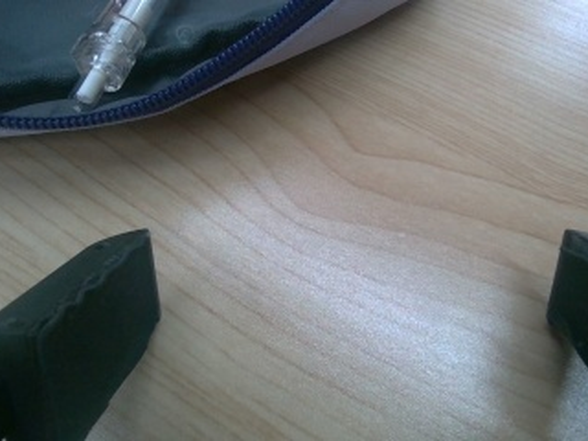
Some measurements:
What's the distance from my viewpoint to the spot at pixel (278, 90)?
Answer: 0.129 metres
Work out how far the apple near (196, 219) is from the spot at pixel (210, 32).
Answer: I don't see an apple.
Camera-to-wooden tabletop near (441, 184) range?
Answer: 0.110 metres
